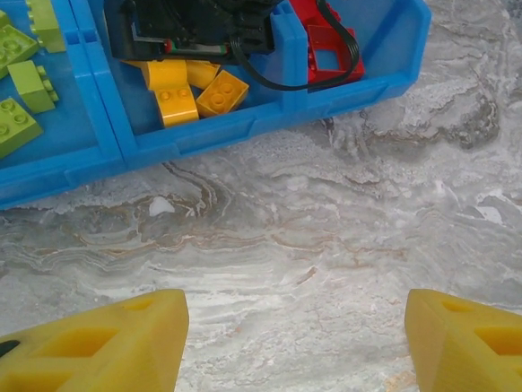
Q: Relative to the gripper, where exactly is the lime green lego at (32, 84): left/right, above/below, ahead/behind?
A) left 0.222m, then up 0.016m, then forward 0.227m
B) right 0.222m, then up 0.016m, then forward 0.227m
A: A
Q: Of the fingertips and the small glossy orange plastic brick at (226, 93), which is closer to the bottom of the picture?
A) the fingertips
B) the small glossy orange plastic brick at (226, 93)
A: A
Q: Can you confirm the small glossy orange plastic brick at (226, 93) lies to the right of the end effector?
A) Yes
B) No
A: B
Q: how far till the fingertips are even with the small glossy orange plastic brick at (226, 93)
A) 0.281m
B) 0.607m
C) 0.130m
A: A
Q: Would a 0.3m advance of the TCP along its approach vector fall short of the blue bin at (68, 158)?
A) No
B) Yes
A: A
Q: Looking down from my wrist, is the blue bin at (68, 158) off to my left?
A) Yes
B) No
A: A
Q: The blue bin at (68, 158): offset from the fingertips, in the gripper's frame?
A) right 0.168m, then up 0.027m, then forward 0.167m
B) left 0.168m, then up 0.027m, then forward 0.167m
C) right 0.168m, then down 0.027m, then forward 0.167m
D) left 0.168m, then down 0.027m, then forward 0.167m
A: D
